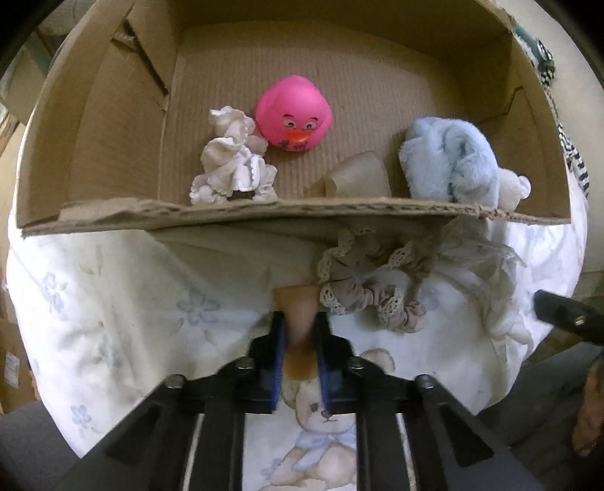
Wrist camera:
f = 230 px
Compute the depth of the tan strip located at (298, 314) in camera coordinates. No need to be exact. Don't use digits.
twelve centimetres

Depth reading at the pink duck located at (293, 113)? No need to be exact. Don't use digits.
ten centimetres

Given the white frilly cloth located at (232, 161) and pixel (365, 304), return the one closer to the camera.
the white frilly cloth located at (232, 161)

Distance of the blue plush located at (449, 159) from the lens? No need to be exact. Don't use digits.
ten centimetres

